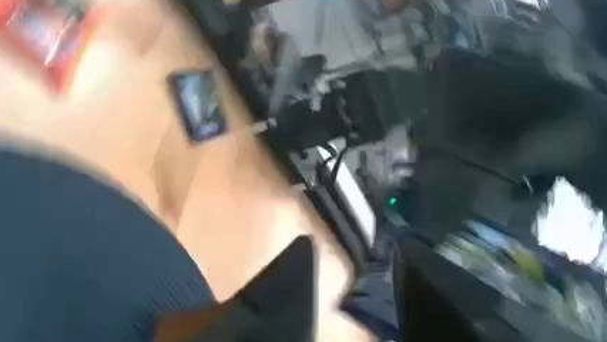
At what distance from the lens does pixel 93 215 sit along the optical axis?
282 mm

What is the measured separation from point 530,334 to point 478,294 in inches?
0.53

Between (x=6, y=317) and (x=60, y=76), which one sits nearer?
(x=6, y=317)

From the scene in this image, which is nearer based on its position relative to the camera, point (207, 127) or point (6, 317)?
point (6, 317)

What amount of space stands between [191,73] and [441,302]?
389 millimetres

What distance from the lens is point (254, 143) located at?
514 millimetres

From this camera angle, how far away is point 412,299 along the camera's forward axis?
0.088 m

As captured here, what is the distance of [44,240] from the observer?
24.7 cm

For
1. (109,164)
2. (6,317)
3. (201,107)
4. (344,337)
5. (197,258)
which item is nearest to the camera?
(6,317)

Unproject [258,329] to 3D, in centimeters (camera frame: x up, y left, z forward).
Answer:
(-2.2, 0.6, 6.3)

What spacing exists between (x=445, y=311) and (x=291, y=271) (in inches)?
1.10

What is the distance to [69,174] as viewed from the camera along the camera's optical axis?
0.272 m

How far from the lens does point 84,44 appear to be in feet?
1.020

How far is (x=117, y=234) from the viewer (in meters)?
0.296

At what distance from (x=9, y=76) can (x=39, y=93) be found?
1.8 centimetres

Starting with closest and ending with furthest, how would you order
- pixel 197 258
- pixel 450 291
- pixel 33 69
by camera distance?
pixel 450 291 < pixel 33 69 < pixel 197 258

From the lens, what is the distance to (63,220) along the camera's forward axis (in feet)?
0.859

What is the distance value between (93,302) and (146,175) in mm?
102

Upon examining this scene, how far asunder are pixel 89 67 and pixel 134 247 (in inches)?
4.82

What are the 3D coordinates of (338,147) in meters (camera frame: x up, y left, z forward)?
(0.029, -0.043, 0.573)

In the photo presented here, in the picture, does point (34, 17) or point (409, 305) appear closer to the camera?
point (409, 305)

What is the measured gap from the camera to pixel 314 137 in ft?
1.826

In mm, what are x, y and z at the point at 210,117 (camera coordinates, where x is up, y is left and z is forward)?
(50, 88, 441)
